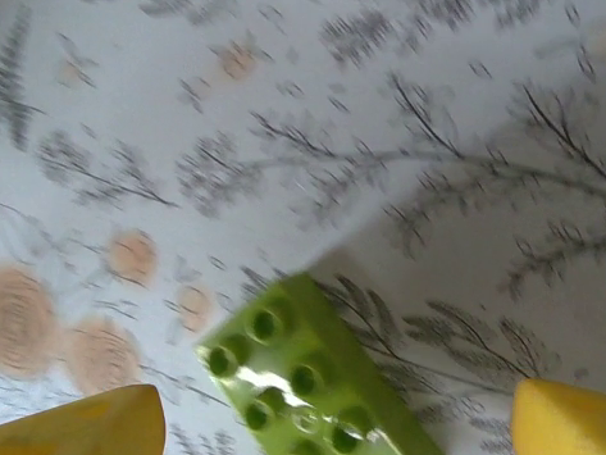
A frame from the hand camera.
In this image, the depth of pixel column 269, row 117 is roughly 143 mm.
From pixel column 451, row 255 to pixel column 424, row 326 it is 20 mm.
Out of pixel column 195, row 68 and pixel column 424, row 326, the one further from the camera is pixel column 195, row 68.
